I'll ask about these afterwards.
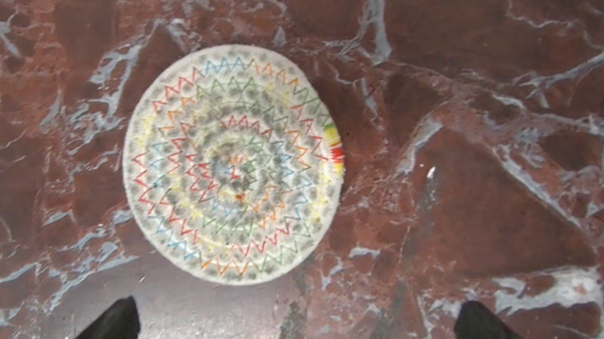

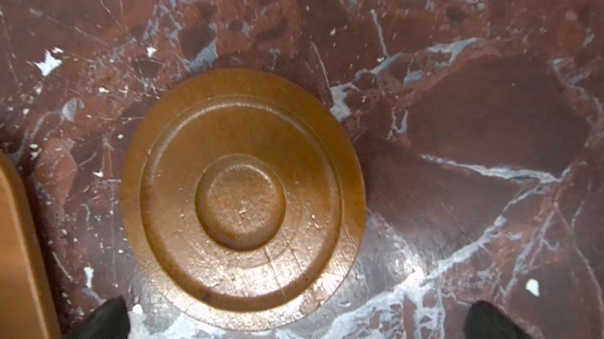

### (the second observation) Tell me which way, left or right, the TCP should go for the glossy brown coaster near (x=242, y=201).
left

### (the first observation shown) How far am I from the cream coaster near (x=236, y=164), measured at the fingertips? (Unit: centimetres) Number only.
7.9

